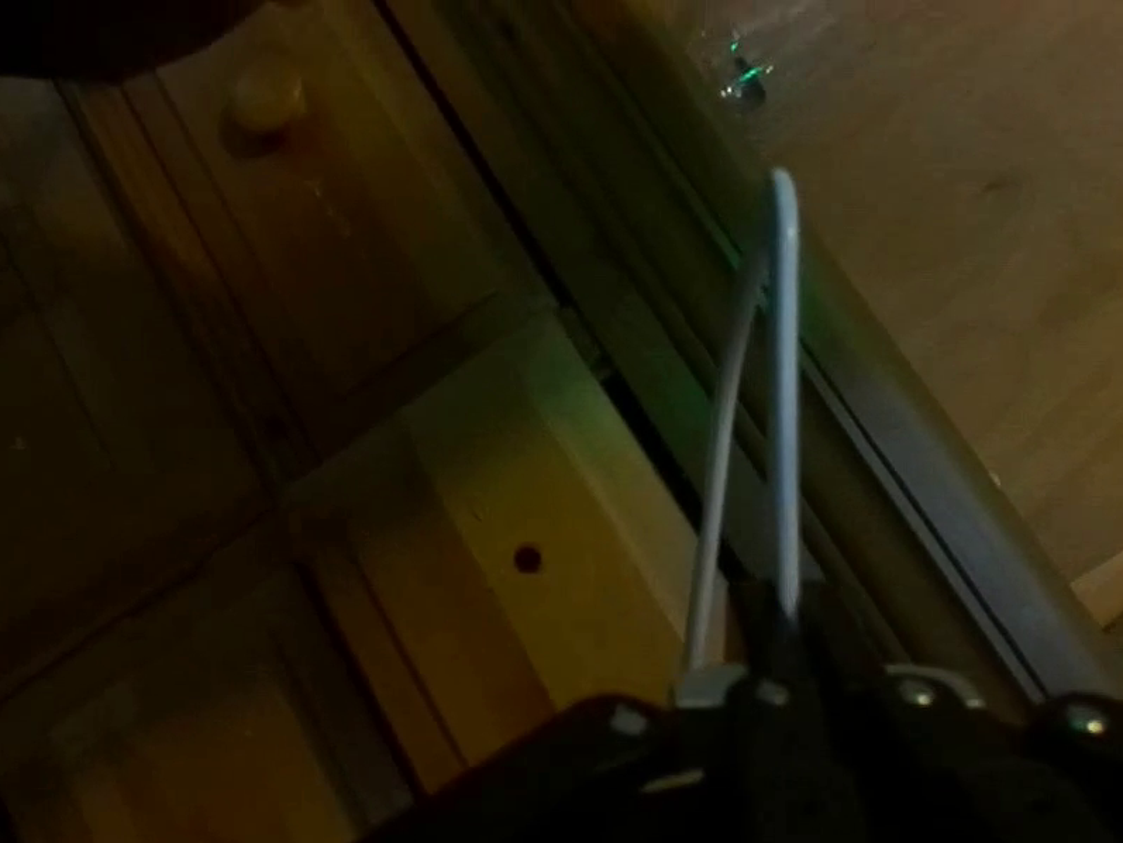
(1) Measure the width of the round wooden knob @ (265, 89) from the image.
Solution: around 0.044 m
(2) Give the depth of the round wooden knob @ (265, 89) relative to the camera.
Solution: around 0.568 m
